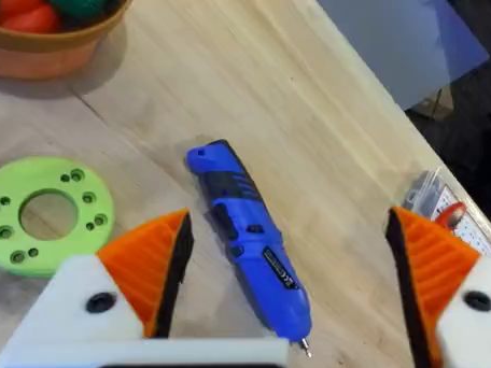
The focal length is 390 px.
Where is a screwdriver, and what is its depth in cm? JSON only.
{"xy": [248, 237], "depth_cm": 35.0}
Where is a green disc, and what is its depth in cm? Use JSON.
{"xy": [38, 210], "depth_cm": 29.2}
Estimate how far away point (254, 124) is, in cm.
42.0
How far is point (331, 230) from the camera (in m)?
0.45
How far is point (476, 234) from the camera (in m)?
0.54
